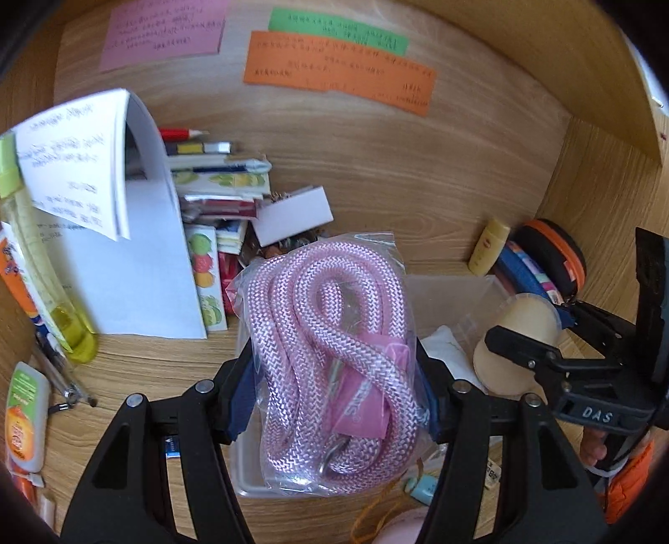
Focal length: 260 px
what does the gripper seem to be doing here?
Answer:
It seems to be picking up or placing a bagged bundle of cord at a plastic bin inside a wooden compartment.
What's the distance from my viewpoint to the surface at (396,204) in mm? Just the number.
Answer:
323
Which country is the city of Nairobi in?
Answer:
Kenya
Depth estimate for the spot at (531,314), please. (Unit: mm) Just the number.
Answer:
140
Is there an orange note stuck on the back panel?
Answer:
Yes, near the top.
Say the depth of the surface at (488,264). (Unit: mm) Just the number.
Answer:
368
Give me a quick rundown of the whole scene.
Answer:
A wrist-style view looks into a wood-grain compartment with colored notes stuck to the back panel and a clutter of pens, papers, bottles and small packages. Two black gripper fingers are around a clear bag of coiled pink cord over a plastic bin. A second black device is at the right, with a hand partly visible near it.
